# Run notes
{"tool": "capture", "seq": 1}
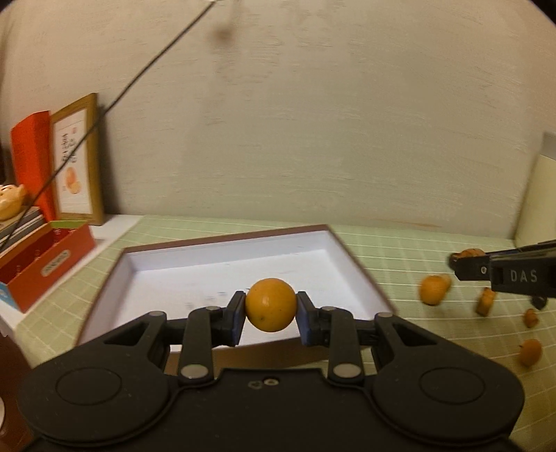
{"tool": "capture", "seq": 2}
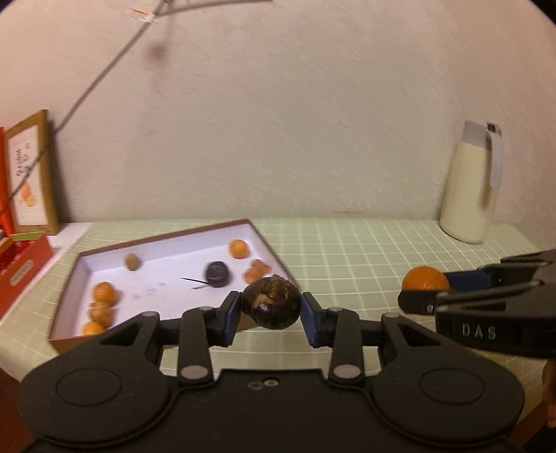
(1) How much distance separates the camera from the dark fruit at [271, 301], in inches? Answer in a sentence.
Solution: It's 5.5 in away.
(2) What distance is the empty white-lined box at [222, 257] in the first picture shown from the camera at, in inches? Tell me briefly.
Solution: 15.6 in or so.
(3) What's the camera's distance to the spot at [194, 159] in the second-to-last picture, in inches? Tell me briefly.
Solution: About 20.9 in.
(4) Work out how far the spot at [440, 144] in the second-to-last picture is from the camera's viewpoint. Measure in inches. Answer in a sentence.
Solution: It's 15.9 in away.
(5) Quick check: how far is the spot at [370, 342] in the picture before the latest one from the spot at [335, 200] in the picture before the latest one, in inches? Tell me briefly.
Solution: Best guess: 17.3 in.
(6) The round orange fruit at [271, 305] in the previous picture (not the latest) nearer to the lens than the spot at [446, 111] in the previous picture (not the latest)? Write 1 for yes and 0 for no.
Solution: 1
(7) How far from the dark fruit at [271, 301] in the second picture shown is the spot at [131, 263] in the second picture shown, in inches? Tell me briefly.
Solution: 13.9 in
